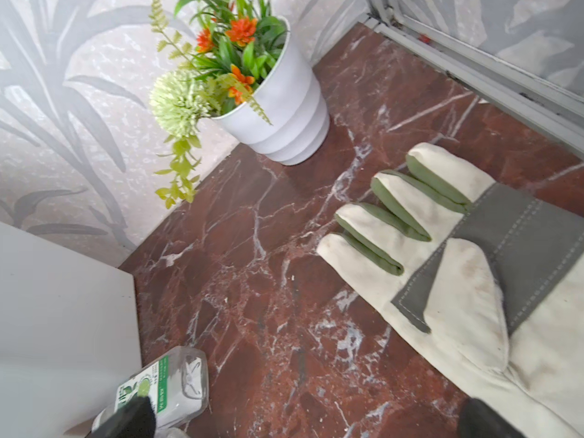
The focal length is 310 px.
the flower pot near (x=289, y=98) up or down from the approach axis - up
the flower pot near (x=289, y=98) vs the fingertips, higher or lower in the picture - higher
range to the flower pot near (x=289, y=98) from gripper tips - 29.5 cm
